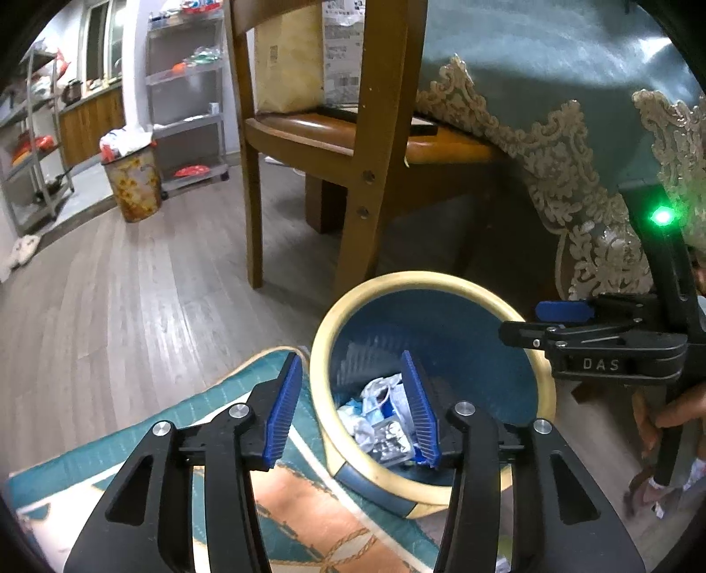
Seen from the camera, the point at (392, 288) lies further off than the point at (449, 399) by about 23 cm.
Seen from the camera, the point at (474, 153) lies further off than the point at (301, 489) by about 11 cm.
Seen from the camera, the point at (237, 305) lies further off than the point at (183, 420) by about 40 cm.
